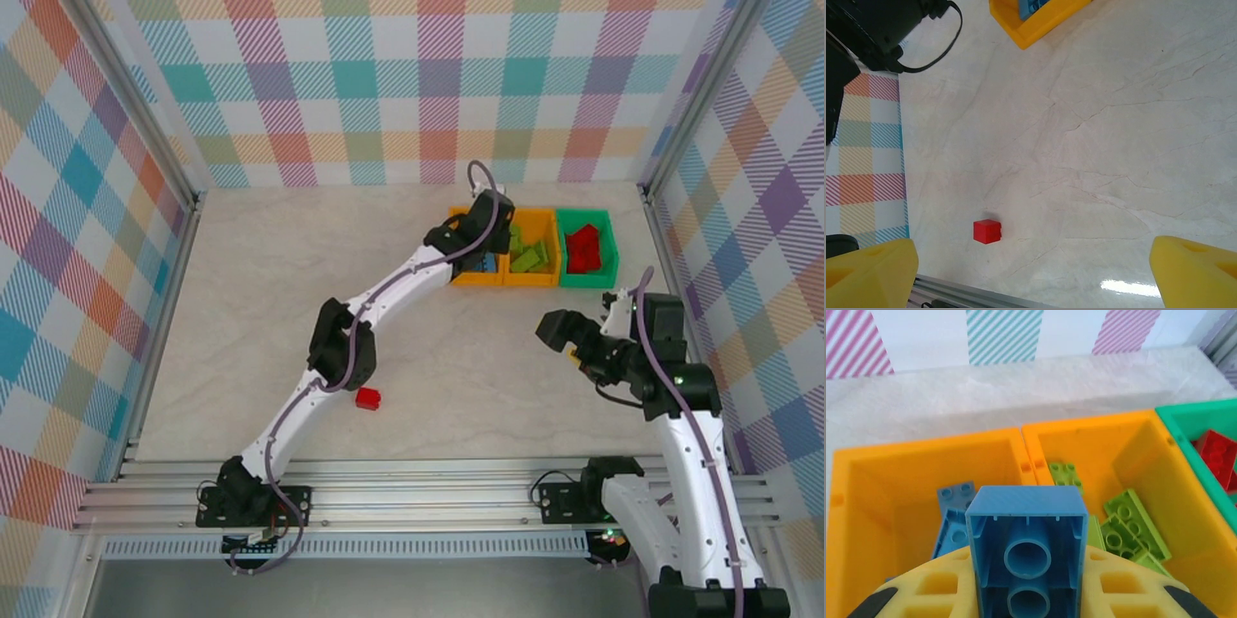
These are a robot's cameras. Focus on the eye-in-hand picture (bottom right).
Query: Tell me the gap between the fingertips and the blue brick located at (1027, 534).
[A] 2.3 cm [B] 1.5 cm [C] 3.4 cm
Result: [C]
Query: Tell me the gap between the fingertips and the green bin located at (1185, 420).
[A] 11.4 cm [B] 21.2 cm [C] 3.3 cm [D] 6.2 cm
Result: [B]
